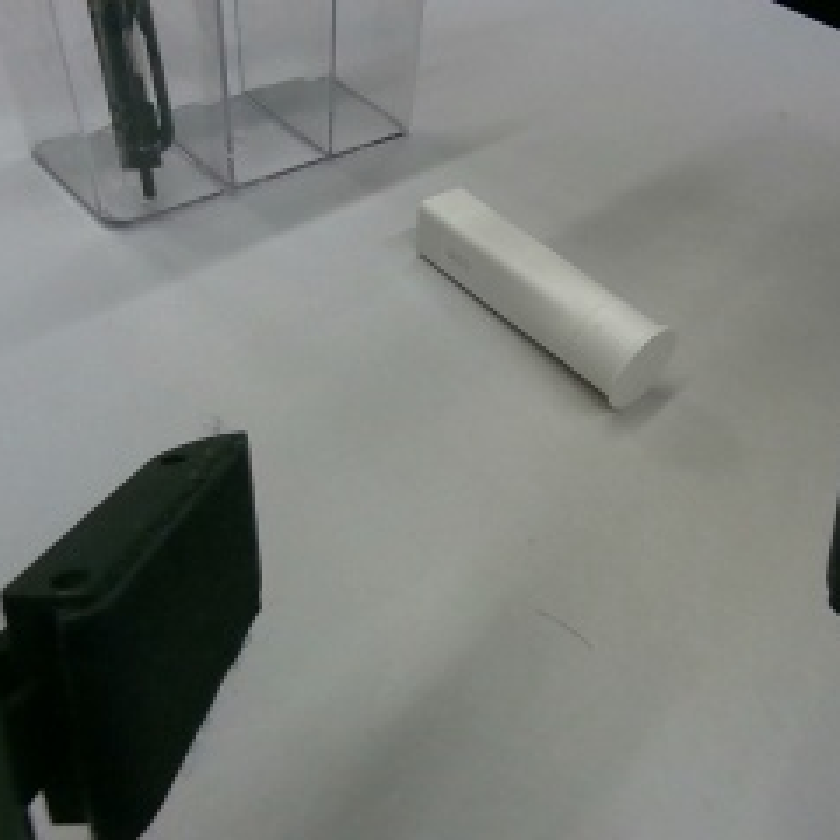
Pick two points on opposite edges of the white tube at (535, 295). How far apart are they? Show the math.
Physical size ≈ 2.3 cm
Endpoints: (513, 323), (563, 260)
Apparent size = √((563 - 513)² + (323 - 260)²) = 80 px
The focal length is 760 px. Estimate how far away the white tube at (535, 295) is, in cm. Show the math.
Depth = focal length · physical size / apparent size = 760 · 2.3 / 80 = 21.8 cm
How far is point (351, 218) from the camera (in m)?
0.261
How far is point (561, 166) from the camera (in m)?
0.309
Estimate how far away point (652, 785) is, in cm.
14.9
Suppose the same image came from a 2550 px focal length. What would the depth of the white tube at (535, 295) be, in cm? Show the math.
Depth = focal length · physical size / apparent size = 2550 · 2.3 / 80 = 73.3 cm
